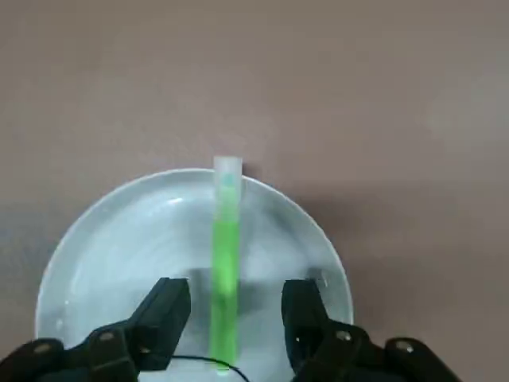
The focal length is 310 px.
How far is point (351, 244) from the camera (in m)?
0.202
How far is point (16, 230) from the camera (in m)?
0.191
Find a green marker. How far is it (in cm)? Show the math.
Position in the image: (228, 166)
Edge pixels: (223, 360), (228, 157)
Span in the image = sqrt((228 - 223)^2 + (360 - 157)^2) = 203 px
True span ≈ 12.3 cm
Distance = focal length * true span / span in the image = 310 * 12.3 / 203 = 18.8 cm
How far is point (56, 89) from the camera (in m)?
0.192
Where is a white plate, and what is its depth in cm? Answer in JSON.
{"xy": [147, 232], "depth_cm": 19.0}
